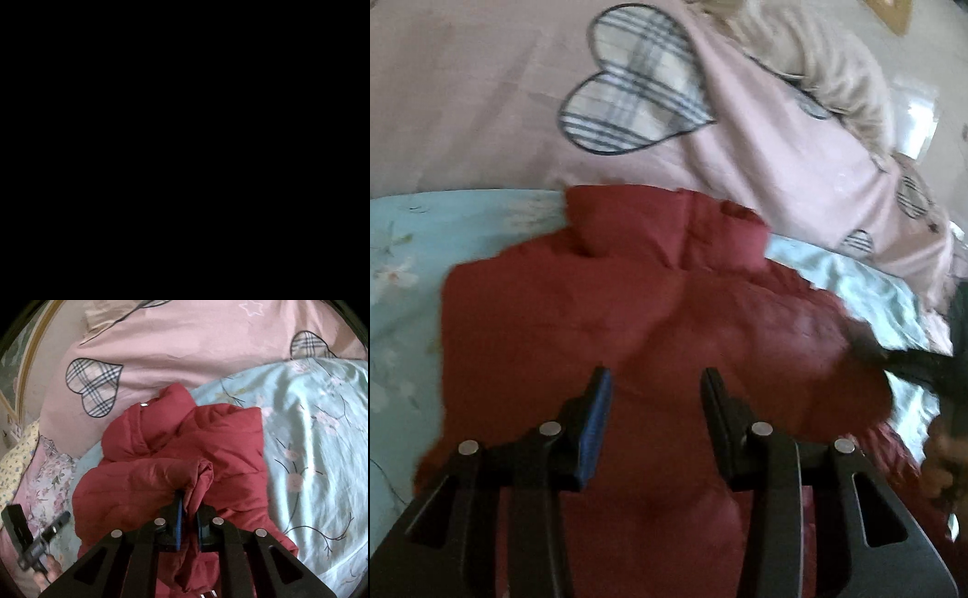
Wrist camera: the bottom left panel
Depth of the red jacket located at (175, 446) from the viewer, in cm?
18.8cm or so.

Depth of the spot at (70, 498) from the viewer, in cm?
47.7cm or so.

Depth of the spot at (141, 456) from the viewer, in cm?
29.4cm or so.

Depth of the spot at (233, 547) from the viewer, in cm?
5.7cm or so.

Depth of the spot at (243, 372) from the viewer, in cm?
25.6cm or so.

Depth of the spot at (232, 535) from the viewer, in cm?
6.6cm or so.

